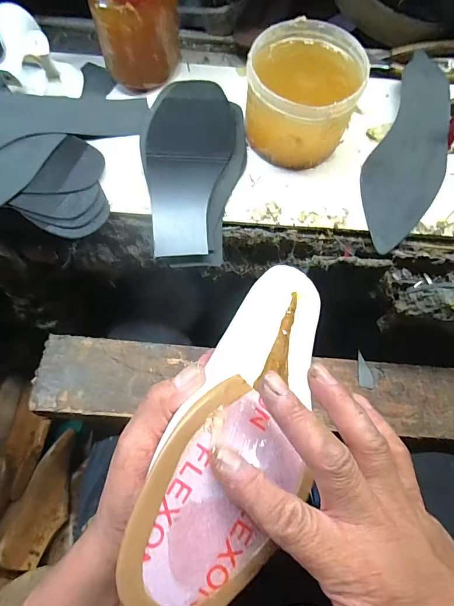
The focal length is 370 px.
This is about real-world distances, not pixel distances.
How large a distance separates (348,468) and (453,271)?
277mm

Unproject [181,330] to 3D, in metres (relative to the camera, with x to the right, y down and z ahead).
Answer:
(-0.061, 0.038, 0.509)

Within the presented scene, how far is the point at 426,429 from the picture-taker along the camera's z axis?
0.431 metres

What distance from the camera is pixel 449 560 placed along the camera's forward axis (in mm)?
187

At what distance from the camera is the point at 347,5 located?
1.447 ft

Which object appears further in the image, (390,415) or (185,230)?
(390,415)

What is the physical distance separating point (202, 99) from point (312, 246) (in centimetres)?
19.1

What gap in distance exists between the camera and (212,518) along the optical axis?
20.6 centimetres

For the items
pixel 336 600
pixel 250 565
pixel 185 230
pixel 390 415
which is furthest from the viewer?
pixel 390 415

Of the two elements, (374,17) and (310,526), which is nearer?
(310,526)

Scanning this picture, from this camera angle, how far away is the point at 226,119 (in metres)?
0.381

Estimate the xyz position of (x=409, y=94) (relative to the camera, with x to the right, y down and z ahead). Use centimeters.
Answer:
(18.8, -21.5, 38.6)

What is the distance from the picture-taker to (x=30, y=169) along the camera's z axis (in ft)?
1.167

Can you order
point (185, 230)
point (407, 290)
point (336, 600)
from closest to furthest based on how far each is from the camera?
point (336, 600), point (185, 230), point (407, 290)

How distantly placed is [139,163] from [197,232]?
97mm

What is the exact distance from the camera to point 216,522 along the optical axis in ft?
0.676

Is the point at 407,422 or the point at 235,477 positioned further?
the point at 407,422

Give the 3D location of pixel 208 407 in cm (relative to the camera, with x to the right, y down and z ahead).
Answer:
(-1.1, 6.1, 22.0)

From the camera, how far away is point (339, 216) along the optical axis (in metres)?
0.361

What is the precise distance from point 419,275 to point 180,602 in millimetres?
349

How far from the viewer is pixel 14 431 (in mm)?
661

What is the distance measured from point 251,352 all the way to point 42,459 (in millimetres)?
535

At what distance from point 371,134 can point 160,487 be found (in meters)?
0.387
